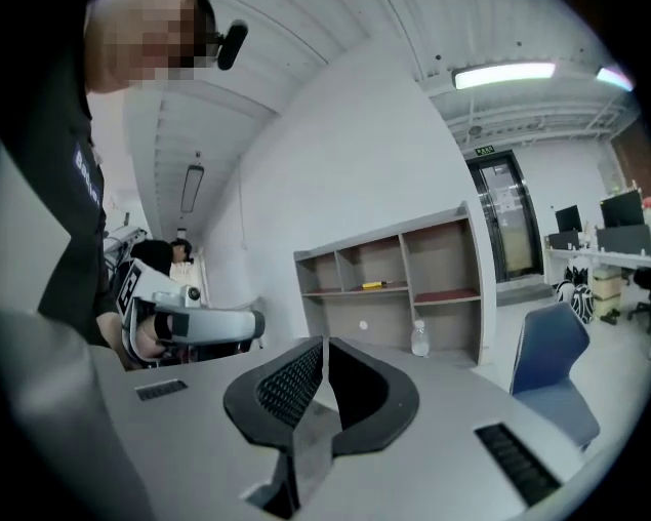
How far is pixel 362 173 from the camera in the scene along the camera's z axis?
0.730m

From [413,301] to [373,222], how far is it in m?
0.403

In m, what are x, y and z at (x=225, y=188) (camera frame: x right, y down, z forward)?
(-1.572, -1.136, 2.038)

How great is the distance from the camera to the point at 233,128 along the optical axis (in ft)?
4.123

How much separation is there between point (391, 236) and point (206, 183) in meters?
2.692

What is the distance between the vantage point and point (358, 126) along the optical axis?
70.7 cm

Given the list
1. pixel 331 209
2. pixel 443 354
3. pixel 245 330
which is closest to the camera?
pixel 245 330

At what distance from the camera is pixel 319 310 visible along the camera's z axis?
3.178 ft

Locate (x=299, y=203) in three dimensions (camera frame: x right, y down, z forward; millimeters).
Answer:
(-177, -394, 1022)

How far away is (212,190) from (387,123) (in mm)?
2646

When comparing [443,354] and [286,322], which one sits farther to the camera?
[286,322]

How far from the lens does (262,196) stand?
4.325ft

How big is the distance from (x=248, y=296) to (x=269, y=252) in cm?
71.2

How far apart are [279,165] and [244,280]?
1282 millimetres

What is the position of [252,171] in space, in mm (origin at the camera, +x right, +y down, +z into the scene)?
(-790, -966, 1452)

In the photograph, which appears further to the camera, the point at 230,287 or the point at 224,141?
the point at 230,287

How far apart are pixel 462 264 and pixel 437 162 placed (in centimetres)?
43.9

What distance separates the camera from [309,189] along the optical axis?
0.962 metres

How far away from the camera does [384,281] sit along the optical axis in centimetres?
66.9

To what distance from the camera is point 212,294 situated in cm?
288.5

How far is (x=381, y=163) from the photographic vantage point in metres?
0.661

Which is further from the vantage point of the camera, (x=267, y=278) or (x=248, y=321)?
(x=267, y=278)

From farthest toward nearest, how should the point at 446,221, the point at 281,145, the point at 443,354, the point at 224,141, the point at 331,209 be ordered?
the point at 224,141
the point at 281,145
the point at 331,209
the point at 443,354
the point at 446,221
